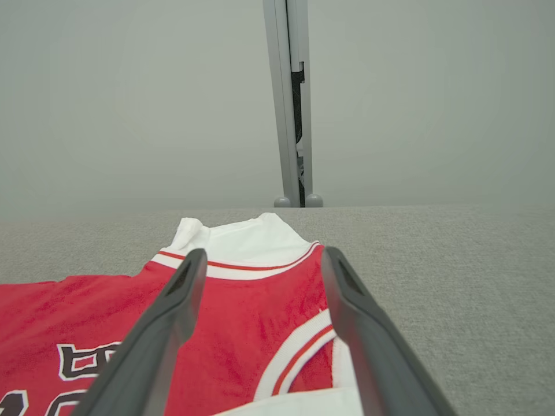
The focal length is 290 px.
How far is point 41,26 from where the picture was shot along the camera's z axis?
490 millimetres

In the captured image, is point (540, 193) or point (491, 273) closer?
point (491, 273)

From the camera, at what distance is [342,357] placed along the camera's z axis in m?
0.171

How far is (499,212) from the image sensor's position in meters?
0.320

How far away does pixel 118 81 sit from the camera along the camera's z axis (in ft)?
1.745

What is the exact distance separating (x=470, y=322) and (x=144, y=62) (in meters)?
0.595

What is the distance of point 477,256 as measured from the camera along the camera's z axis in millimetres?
253

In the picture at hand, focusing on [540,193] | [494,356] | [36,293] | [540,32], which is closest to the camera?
[494,356]

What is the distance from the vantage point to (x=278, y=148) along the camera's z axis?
57.1cm

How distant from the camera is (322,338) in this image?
0.175m

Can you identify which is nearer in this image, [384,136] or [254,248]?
[254,248]

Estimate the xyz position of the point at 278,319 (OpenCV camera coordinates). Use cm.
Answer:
(0.1, 7.3, 18.8)

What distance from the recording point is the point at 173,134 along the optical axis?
1.895 ft

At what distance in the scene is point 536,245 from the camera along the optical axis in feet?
0.861

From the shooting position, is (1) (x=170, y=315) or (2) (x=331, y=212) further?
(2) (x=331, y=212)

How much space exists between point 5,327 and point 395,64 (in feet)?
1.911

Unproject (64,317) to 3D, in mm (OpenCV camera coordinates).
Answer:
(-156, 81, 199)

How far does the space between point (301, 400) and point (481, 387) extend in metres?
0.099

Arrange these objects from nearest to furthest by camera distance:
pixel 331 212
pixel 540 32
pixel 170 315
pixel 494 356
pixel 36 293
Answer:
1. pixel 170 315
2. pixel 494 356
3. pixel 36 293
4. pixel 331 212
5. pixel 540 32

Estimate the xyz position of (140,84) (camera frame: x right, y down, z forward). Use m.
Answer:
(-0.261, -0.237, 0.531)

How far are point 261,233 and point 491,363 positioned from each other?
0.642 ft

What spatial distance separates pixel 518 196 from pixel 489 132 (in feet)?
0.496

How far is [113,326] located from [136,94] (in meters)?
0.489
